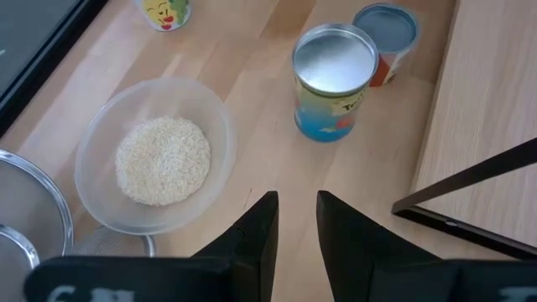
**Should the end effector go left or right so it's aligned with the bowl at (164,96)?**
left

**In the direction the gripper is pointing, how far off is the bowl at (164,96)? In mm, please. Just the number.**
201

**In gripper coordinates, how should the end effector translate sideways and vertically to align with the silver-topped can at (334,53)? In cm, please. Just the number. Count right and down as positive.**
(4.0, -5.7)

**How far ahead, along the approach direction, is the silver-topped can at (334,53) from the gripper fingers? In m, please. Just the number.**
0.137

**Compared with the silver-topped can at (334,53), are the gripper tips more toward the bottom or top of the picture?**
bottom

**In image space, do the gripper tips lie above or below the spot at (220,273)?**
above

